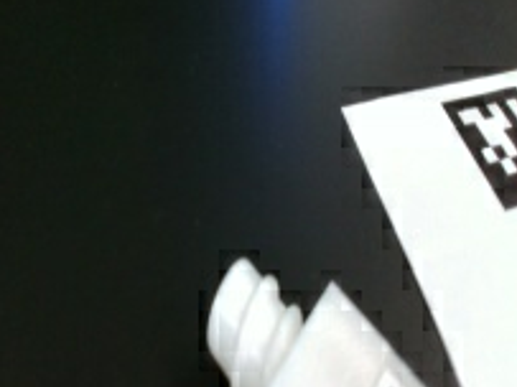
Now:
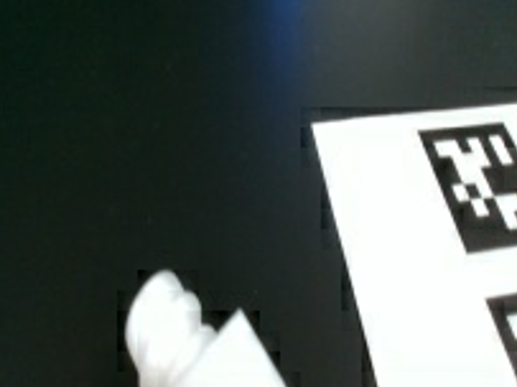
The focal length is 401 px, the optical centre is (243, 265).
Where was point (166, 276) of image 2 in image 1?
[245, 264]
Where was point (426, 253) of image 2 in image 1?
[468, 215]
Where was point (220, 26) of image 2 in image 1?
[236, 26]
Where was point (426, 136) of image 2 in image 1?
[449, 107]
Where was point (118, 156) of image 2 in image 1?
[154, 163]
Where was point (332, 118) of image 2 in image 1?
[359, 100]
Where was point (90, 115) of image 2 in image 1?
[118, 126]
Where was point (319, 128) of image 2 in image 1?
[349, 111]
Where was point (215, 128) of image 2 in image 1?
[247, 124]
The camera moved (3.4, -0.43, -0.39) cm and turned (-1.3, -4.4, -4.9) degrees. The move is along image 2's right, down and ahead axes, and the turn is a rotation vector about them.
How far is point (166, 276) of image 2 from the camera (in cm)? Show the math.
In image 1: (245, 264)
Lens distortion: small
Corrected for the turn = (245, 264) rotated by (1.3, 4.4, 4.9) degrees = (276, 256)
Disparity in x = 276 − 166 = 110 px
Pixels from centre = 276 − 243 = 33 px
Depth = (focal length × move right − pixels from centre × move ahead) ÷ disparity = (401 × 3.4 − 33 × (-0.39)) ÷ 110 = (1363.4 − (-12.87)) ÷ 110 = 1376.27 ÷ 110 = 12.5 cm
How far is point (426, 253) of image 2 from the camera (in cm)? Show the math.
In image 1: (468, 215)
Lens distortion: small, but non-square pixels can throw off triangulation
Depth by eye ≈ 16.9 cm
